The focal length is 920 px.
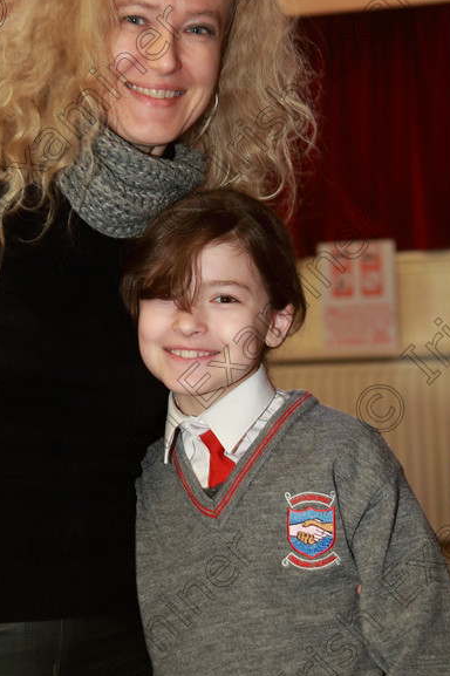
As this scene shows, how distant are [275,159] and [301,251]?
3011 mm

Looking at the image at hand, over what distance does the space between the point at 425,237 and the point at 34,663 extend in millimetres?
3690

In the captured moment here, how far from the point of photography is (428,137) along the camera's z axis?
14.5 feet

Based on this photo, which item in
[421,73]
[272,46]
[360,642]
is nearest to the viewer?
[360,642]

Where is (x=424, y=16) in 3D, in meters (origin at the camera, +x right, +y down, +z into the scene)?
(0.95, -1.53, 4.38)

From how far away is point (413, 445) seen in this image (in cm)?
463

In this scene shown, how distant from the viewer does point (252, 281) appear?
1.33 metres

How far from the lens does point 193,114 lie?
4.49ft

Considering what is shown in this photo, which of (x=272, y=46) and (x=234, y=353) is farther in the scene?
(x=272, y=46)

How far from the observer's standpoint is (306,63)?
6.19ft

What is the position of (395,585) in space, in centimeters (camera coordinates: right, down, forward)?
(21, 31, 116)

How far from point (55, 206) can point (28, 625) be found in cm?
54

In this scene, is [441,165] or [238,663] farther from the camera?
[441,165]

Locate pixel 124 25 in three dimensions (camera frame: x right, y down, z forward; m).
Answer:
(-0.14, -0.44, 1.29)

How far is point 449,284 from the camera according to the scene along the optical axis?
15.2ft

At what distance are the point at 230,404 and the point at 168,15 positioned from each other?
55 centimetres

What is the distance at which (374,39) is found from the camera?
442 cm

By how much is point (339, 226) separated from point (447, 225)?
1.70ft

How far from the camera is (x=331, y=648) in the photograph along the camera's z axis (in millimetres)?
1155

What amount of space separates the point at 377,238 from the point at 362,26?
1.02m

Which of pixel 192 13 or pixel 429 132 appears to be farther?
pixel 429 132

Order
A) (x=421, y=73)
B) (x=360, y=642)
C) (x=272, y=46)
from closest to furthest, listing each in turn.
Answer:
(x=360, y=642) → (x=272, y=46) → (x=421, y=73)

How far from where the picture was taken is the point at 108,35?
129 centimetres
